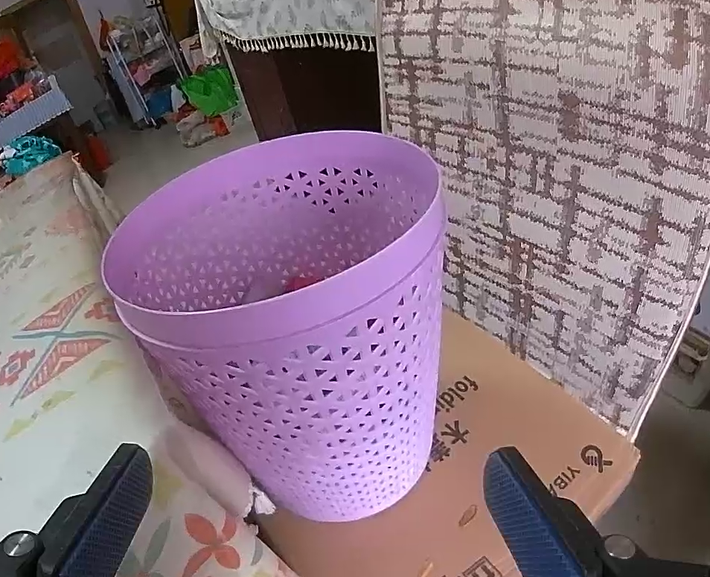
**Question:** How far into the scene is the purple perforated bin at (296, 360), counting from the camera?
**Answer:** It's 21.0 cm away.

**Question:** Let me know the depth of the chair at (564, 137).
**Answer:** About 37.9 cm.

**Question:** Does the camera see the cardboard sheet at (425, 541) from a shorter distance than the point at (173, 553)?
**Answer:** no

